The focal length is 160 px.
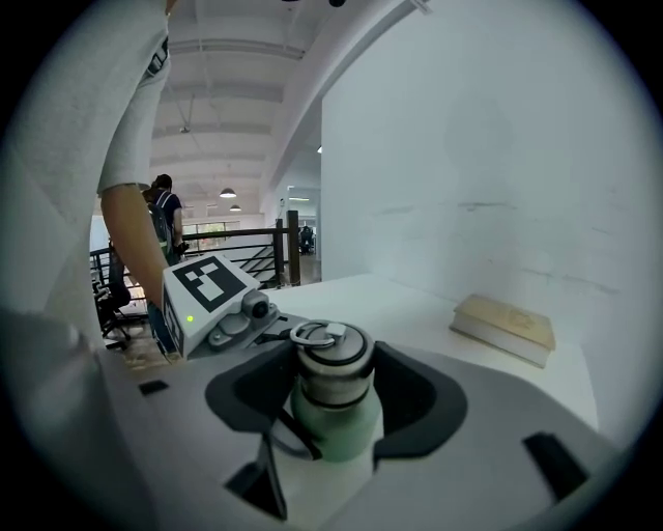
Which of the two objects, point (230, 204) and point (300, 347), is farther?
point (230, 204)

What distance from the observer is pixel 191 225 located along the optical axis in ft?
13.37

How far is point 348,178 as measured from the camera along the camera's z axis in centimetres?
81.9

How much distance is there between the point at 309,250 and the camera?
18.185ft

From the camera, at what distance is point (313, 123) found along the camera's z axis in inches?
54.61

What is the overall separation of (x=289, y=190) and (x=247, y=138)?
2002mm

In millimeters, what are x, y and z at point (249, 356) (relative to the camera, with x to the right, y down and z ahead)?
(-48, 51, 75)

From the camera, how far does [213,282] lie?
122 mm

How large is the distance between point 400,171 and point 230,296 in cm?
66.0

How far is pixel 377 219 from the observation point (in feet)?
2.19

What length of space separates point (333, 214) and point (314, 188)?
14.933 ft

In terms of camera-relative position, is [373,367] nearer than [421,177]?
Yes

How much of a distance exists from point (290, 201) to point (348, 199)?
4.80 meters

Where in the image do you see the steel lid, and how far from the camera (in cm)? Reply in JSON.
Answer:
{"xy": [332, 347], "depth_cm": 9.8}

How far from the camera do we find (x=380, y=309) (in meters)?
0.41

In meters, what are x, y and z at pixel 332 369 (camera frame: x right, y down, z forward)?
(-0.001, 0.065, 0.088)

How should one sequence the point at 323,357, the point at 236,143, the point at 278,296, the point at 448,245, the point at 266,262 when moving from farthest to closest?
1. the point at 236,143
2. the point at 266,262
3. the point at 278,296
4. the point at 448,245
5. the point at 323,357

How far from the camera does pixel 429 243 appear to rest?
47.0 centimetres
